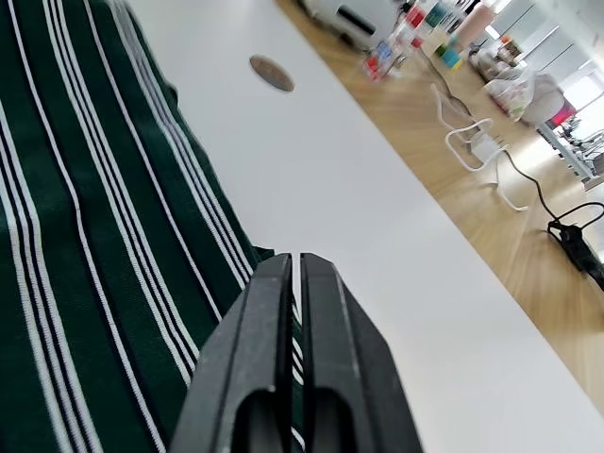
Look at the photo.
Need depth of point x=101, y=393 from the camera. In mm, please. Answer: Around 108 millimetres
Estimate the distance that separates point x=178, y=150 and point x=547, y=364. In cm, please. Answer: Around 41.2 centimetres
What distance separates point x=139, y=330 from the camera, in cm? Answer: Around 12.6 centimetres
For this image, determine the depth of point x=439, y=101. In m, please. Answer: Around 0.639 metres
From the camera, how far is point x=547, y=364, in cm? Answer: Around 30.6 centimetres
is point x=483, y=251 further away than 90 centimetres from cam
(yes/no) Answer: No
